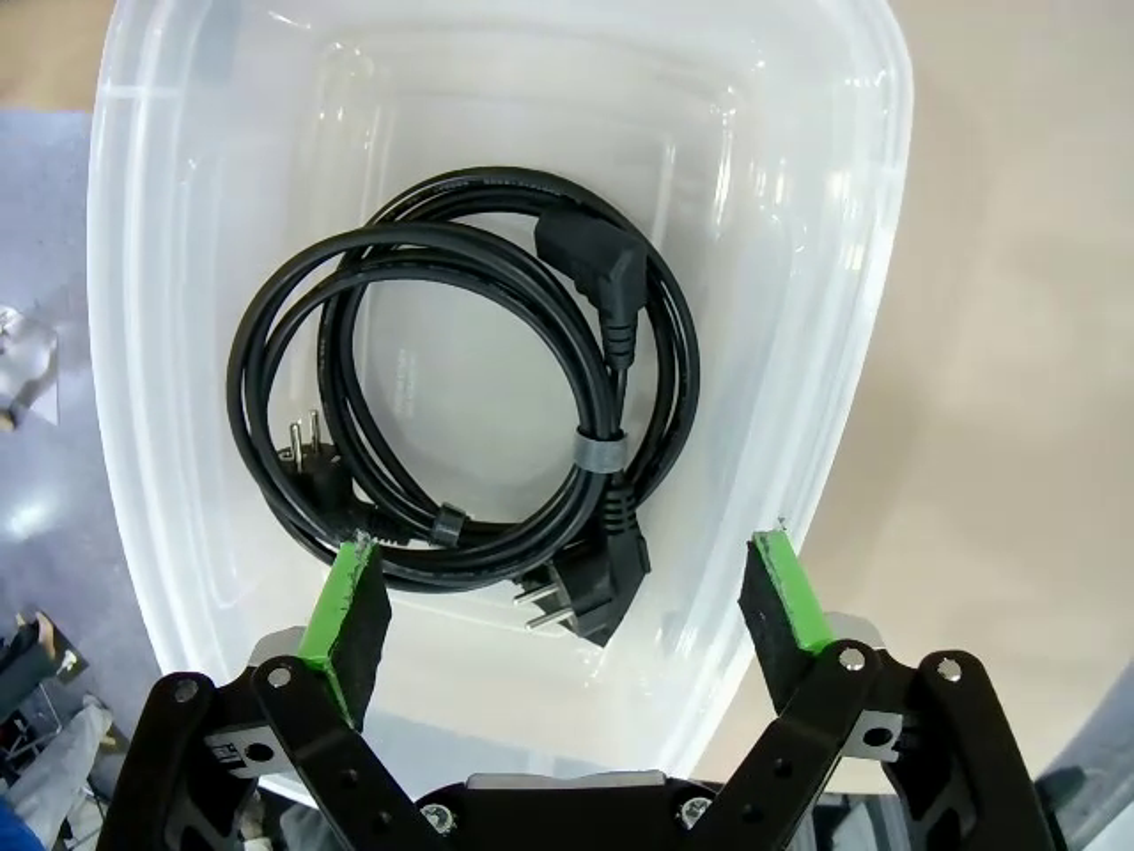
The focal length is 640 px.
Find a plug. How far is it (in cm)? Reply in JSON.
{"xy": [580, 247], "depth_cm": 20.4}
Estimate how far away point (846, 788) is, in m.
0.364
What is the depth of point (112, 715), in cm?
196.2
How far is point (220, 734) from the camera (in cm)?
8.8
